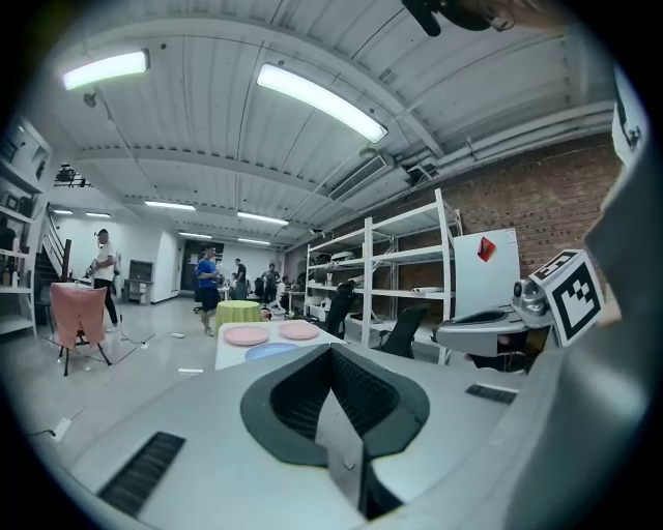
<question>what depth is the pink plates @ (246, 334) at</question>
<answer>~74.4 cm</answer>
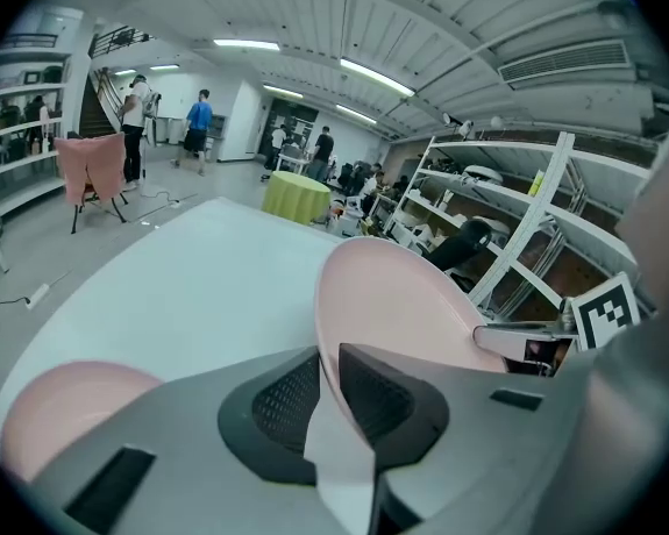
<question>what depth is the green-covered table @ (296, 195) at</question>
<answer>~143.3 cm</answer>
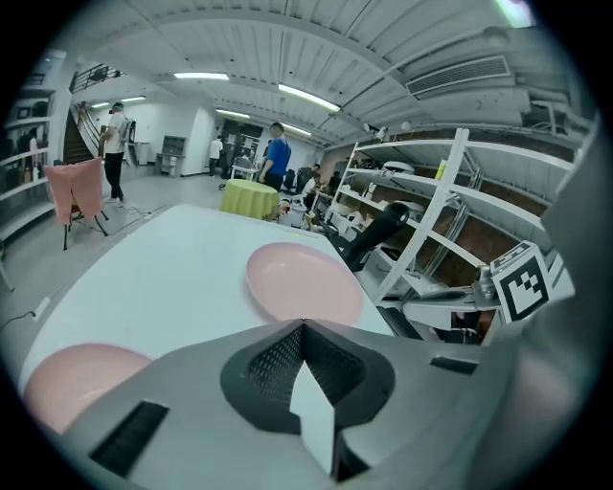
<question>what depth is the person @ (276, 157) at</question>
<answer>~181.0 cm</answer>
